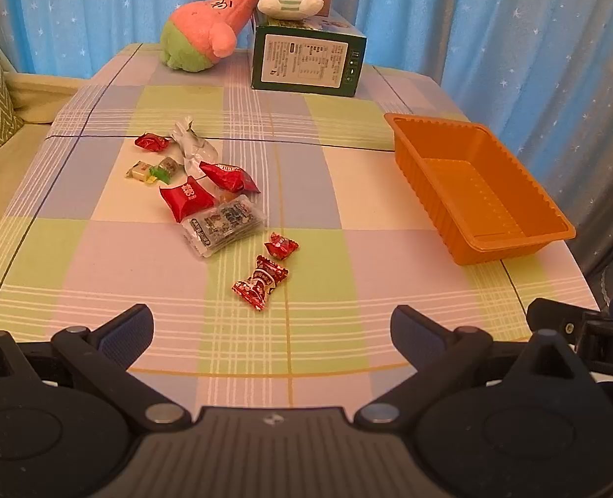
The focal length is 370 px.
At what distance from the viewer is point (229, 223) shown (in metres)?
0.375

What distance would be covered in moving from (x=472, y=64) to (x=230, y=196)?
88.6 centimetres

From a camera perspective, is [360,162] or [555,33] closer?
[360,162]

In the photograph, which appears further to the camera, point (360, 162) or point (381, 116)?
point (381, 116)

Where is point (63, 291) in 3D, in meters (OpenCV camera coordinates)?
(-0.235, 0.046, 0.303)

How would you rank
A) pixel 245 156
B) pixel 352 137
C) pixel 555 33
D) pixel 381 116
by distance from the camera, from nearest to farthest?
pixel 245 156 → pixel 352 137 → pixel 381 116 → pixel 555 33

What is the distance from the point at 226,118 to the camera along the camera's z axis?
1.789 ft

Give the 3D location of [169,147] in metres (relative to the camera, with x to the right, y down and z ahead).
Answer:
(-0.190, -0.140, 0.474)

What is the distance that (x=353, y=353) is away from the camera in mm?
329

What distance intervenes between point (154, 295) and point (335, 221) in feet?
0.732

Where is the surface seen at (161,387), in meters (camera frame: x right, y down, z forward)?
(-0.116, 0.117, 0.272)

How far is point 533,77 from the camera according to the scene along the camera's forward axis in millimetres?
839

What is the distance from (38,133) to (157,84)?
2.382ft

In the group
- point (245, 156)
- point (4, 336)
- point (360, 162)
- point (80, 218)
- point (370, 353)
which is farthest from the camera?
point (360, 162)

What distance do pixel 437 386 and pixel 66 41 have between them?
4.750 ft

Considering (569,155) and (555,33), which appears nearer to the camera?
(555,33)

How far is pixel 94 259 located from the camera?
33.6 cm

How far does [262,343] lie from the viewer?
12.57 inches

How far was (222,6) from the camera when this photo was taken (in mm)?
612

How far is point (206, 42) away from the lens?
0.586 m

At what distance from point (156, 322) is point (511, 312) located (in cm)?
38.9

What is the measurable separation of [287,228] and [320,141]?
198 mm

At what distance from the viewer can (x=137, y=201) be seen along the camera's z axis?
1.311ft
